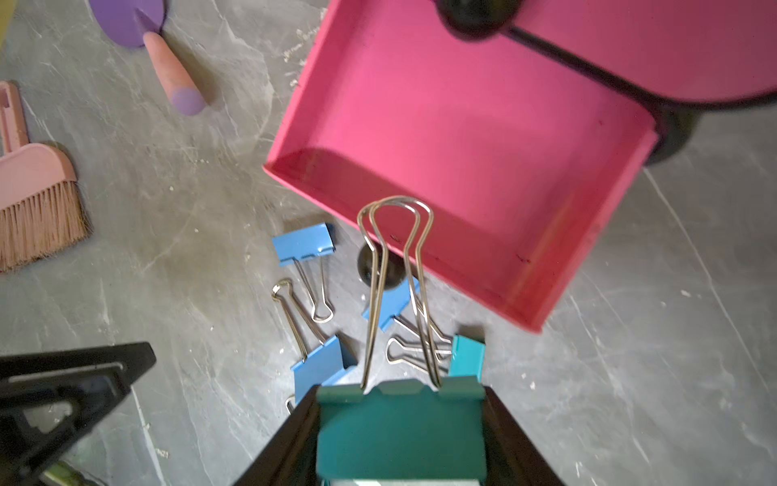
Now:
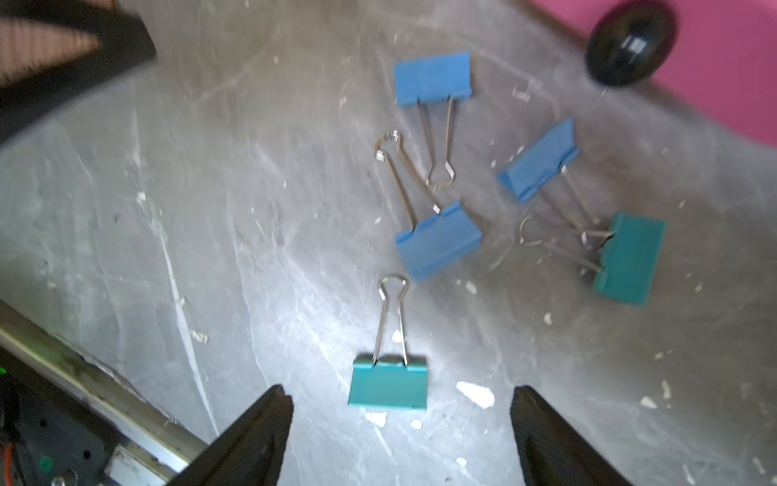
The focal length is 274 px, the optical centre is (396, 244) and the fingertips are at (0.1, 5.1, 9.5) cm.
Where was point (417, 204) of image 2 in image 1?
[308, 336]
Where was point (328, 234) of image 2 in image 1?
[246, 365]
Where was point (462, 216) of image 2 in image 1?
[339, 346]
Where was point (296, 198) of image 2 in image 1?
[221, 338]
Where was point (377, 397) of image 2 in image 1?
out of view
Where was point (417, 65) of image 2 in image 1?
[287, 237]
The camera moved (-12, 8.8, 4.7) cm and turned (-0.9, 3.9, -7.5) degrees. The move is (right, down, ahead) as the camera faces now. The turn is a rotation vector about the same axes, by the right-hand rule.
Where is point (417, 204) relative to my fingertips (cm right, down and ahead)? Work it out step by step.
Same point in image 1: (308, 336)
Lens distortion: small
With the camera's turn undone = (308, 336) rotated by (0.9, -3.9, 7.5) degrees = (276, 320)
Disparity in x = 276 − 417 = -141 px
Pixels from centre = 276 − 396 = -120 px
Depth = (focal length × move right − pixels from centre × move ahead) / disparity = (274 × (-12) − (-120) × 4.7) / (-141) = (-3288 − (-564)) / (-141) = -2724 / (-141) = 19.3 cm
Right of the camera ≈ 1.5 cm
Down from the camera ≈ -2.6 cm
From the fingertips = (right, down, depth) − fingertips = (1.5, -2.6, 19.3) − (0.1, 5.1, 9.5) = (1.4, -7.7, 9.8) cm
Would the fingertips close on that exact spot? no
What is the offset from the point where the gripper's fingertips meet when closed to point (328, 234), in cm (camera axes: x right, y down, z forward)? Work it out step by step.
Same point in image 1: (246, 365)
Lens distortion: small
With the camera's turn undone = (246, 365) rotated by (0.9, -3.9, 7.5) degrees = (207, 342)
Disparity in x = 207 − 328 = -121 px
Pixels from centre = 207 − 396 = -189 px
Depth = (focal length × move right − pixels from centre × move ahead) / disparity = (274 × (-12) − (-189) × 4.7) / (-121) = (-3288 − (-888.3)) / (-121) = -2399.7 / (-121) = 19.8 cm
Right of the camera = (x − centre x) × depth / focal length = (328 − 396) × 19.8 / 274 = -4.9 cm
Down from the camera = (y − centre y) × depth / focal length = (234 − 244) × 19.8 / 274 = -0.7 cm
From the fingertips = (right, down, depth) − fingertips = (-4.9, -0.7, 19.8) − (0.1, 5.1, 9.5) = (-5.0, -5.8, 10.3) cm
Would the fingertips close on that exact spot? no
